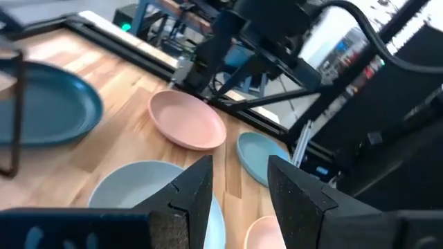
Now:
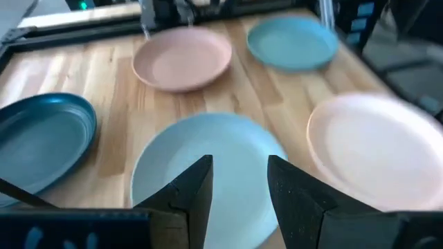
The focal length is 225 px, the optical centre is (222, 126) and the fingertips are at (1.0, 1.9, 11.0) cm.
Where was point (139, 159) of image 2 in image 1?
[112, 172]
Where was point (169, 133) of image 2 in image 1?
[147, 166]
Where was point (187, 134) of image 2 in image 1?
[160, 175]
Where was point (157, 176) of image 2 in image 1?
[118, 197]
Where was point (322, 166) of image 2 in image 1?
out of view
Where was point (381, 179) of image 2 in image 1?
out of view
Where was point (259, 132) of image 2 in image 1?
[216, 208]
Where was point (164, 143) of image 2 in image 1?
[139, 172]
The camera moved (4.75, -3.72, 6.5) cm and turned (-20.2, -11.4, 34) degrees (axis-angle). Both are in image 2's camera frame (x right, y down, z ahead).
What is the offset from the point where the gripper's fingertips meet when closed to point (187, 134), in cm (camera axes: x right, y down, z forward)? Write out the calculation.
Same point in image 1: (160, 175)
Lens distortion: small
Corrected for the turn = (160, 175) rotated by (20.2, 11.4, -34) degrees = (219, 111)
Shift in x = 219 - 187 = 32 px
Pixels from centre = 219 - 222 = -3 px
Depth = (focal length * move right - pixels from centre * move ahead) / shift = (225 * 4.75 - (-3) * 6.5) / 32 = (1068.75 - (-19.5)) / 32 = 1088.25 / 32 = 34.0 cm
Right of the camera = (x - centre x) * depth / focal length = (187 - 222) * 34.0 / 225 = -5.3 cm
Down from the camera = (y - centre y) * depth / focal length = (134 - 126) * 34.0 / 225 = 1.2 cm
From the fingertips = (right, down, depth) - fingertips = (-5.3, 1.2, 34.0) - (1.0, 1.9, 11.0) = (-6.3, -0.7, 23.0) cm
Is that point where the fingertips would close? no
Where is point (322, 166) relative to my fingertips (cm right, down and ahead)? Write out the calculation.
Same point in image 1: out of view, so can't triangulate
Estimated depth ~ 28.6 cm
Right of the camera = (x - centre x) * depth / focal length = (322 - 222) * 28.6 / 225 = 12.7 cm
Down from the camera = (y - centre y) * depth / focal length = (166 - 126) * 28.6 / 225 = 5.1 cm
From the fingertips = (right, down, depth) - fingertips = (12.7, 5.1, 28.6) - (1.0, 1.9, 11.0) = (11.7, 3.2, 17.6) cm
Is that point where the fingertips would close? no
